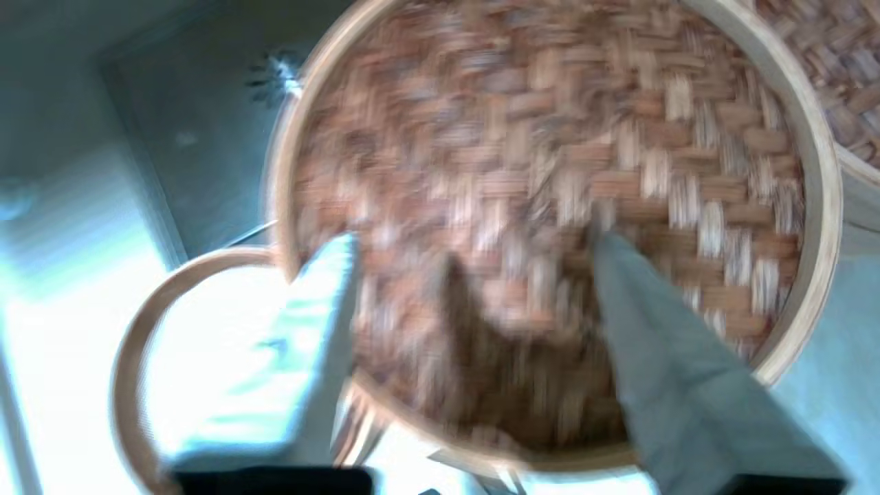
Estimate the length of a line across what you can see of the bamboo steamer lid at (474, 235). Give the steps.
Real size ≈ 26.5 cm
Endpoints: (276, 235), (839, 235)
Size in the image = 839 − 276 = 563 px
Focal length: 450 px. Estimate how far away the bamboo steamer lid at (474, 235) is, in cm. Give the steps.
Depth = focal length × real size ÷ size in the image = 450 × 26.5 ÷ 563 = 21.2 cm
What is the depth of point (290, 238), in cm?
23.7
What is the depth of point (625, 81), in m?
0.22
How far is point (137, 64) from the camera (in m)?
0.55
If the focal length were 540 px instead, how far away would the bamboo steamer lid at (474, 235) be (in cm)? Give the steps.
Depth = focal length × real size ÷ size in the image = 540 × 26.5 ÷ 563 = 25.4 cm
